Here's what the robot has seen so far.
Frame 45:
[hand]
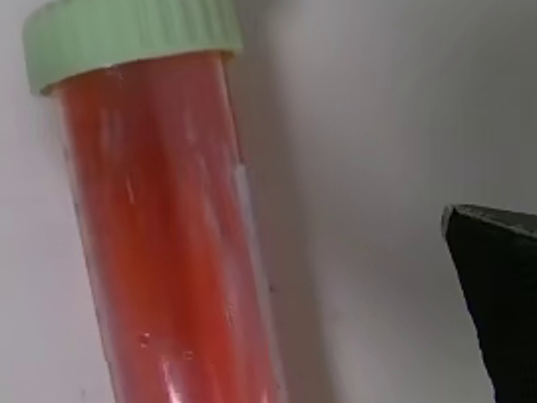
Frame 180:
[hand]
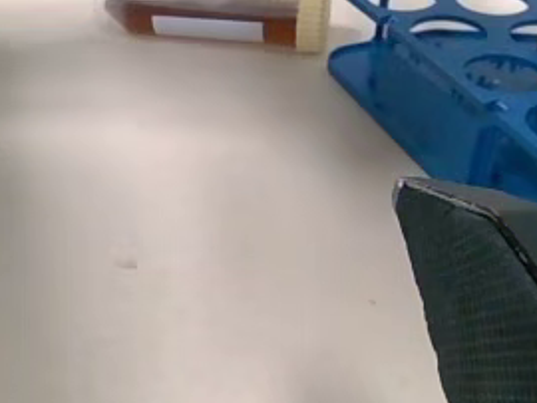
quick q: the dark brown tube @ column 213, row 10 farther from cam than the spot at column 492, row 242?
Yes
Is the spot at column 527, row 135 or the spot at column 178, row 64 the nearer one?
The spot at column 527, row 135
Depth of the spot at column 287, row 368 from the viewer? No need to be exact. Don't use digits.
Nine inches
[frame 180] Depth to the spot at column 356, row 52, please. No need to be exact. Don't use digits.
Fourteen inches
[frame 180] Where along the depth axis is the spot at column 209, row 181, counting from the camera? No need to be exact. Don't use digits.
Twelve inches
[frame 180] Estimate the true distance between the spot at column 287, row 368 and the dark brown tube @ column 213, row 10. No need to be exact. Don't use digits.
Eight inches
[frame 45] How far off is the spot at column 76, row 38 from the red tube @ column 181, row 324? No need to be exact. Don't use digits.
Two inches
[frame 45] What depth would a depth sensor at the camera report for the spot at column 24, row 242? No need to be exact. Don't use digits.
Five inches
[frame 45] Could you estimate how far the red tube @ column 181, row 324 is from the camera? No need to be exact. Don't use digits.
Five inches
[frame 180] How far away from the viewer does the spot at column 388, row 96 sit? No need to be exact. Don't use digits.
Thirteen inches
